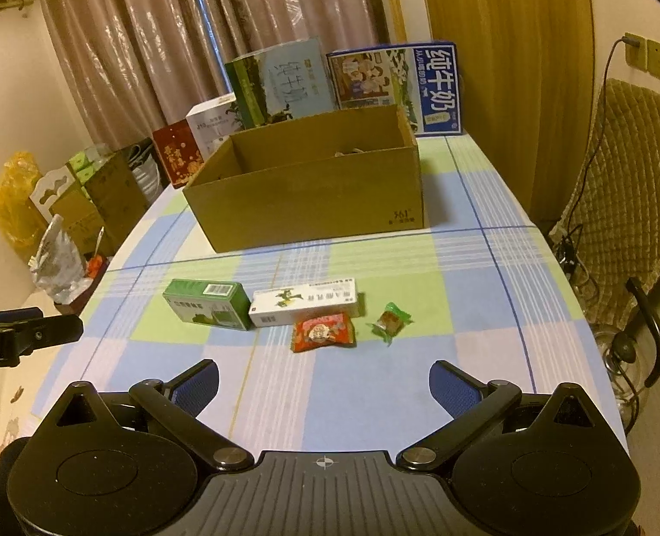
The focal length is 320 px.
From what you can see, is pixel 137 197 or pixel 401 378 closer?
pixel 401 378

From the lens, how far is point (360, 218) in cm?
45.4

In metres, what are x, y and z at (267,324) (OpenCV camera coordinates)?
(-0.075, 0.068, 0.380)

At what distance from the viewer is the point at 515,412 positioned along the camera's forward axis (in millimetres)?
73

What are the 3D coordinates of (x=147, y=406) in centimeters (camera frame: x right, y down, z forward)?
(-4.8, 3.6, 6.9)

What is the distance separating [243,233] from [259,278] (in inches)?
3.26

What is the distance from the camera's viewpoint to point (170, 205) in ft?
2.362

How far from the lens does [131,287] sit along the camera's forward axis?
51.5 cm

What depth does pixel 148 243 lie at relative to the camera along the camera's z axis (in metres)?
0.615

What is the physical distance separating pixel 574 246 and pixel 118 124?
2314 millimetres

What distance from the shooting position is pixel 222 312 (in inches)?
14.61

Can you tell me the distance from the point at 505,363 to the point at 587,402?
0.817ft

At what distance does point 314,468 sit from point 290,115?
721mm

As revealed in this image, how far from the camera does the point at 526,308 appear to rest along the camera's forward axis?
12.57 inches

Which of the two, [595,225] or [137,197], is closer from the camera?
[595,225]

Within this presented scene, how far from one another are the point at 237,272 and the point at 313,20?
1373 millimetres

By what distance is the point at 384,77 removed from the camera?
2.017 ft

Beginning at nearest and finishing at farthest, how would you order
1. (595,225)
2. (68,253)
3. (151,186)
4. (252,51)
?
(595,225) < (68,253) < (252,51) < (151,186)

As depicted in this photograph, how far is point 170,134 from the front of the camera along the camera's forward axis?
692mm

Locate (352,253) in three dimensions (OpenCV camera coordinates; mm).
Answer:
(31, -20, 452)

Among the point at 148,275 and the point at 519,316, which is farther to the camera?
the point at 148,275

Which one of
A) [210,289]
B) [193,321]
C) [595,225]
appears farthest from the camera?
[595,225]

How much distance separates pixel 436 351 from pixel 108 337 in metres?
0.485
